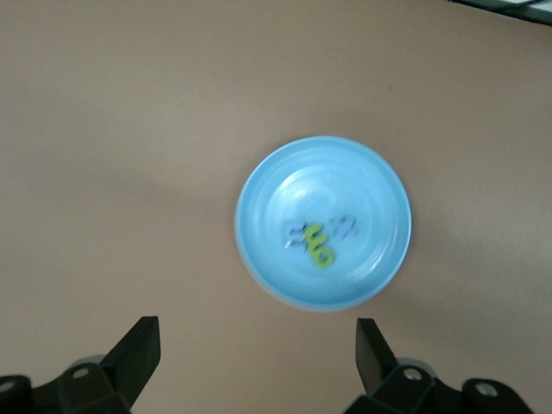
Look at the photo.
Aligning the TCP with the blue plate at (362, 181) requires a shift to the right.
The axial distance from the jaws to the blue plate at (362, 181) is 23.3 centimetres.
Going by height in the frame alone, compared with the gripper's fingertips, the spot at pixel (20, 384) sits lower.
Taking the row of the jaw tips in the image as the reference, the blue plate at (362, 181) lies above it.
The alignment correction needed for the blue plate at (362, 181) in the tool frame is 10.8 centimetres right and 7.6 centimetres up.
